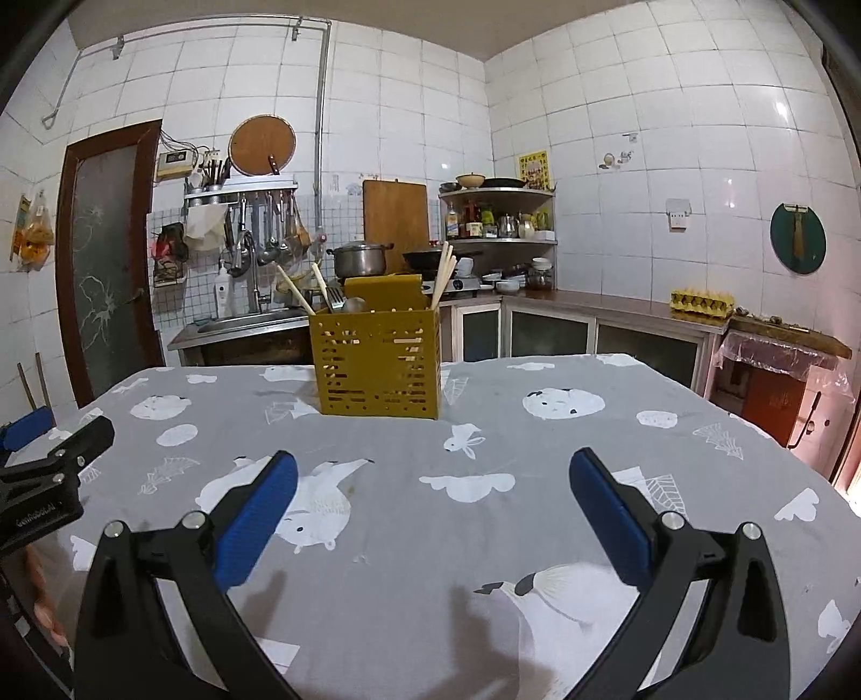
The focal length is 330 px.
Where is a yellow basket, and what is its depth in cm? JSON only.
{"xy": [375, 363], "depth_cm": 38.5}
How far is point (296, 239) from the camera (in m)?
1.52
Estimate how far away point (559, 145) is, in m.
1.73
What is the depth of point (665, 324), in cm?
99.4
